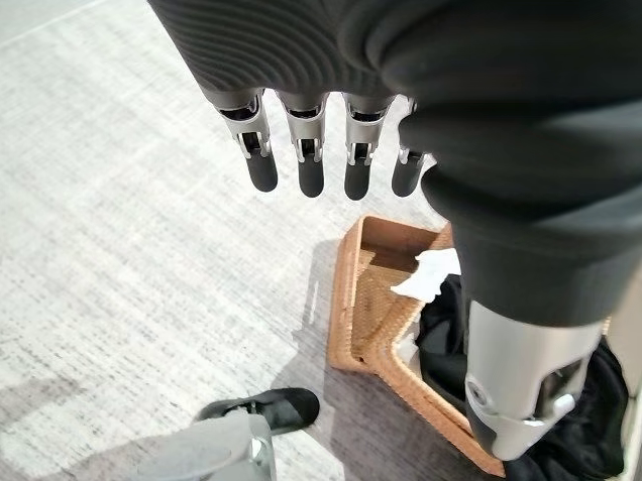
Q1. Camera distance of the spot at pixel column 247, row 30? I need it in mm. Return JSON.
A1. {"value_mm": 77}

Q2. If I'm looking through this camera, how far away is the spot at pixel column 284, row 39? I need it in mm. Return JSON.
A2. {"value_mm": 78}

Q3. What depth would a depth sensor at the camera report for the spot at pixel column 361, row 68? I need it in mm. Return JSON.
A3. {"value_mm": 74}

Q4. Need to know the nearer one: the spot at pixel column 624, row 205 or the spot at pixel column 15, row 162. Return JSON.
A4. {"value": "spot at pixel column 624, row 205"}

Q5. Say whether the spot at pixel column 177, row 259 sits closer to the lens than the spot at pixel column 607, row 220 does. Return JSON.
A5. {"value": false}

